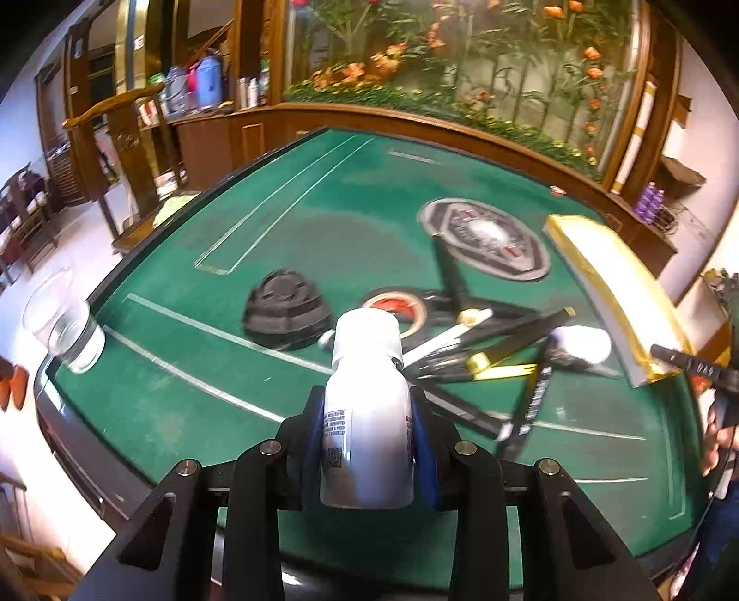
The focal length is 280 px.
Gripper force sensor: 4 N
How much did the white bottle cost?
I can't tell its price from the photo.

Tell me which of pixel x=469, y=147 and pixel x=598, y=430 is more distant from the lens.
Pixel x=469, y=147

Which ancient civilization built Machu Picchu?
Machu Picchu was built by the Inca in the 15th century.

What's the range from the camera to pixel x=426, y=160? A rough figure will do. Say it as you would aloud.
Five hundred twenty-seven millimetres

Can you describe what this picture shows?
A black gripper holds a white bottle over a green-topped table scattered with pens, tape and other items, with a wooden chair and a lit display of plants and orange flowers behind it.

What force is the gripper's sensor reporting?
4 N

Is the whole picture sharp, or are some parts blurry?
Some parts are blurry, including several of the items on the table.

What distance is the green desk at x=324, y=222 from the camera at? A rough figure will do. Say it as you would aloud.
Three hundred fourteen millimetres

